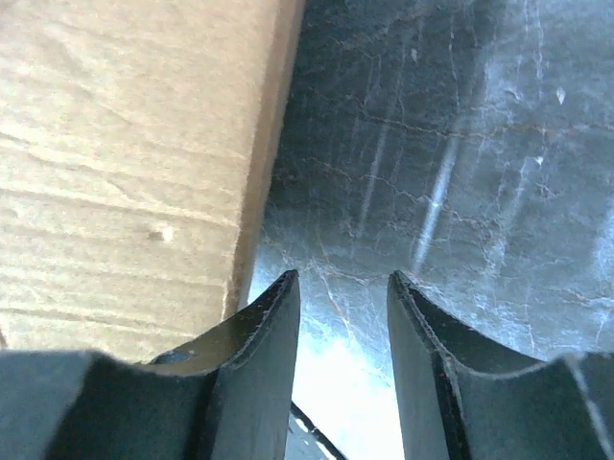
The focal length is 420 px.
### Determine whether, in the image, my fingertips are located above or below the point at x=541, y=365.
above

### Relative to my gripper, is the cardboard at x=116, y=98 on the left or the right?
left

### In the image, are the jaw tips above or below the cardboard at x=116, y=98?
below

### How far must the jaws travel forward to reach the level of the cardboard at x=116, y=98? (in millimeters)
20

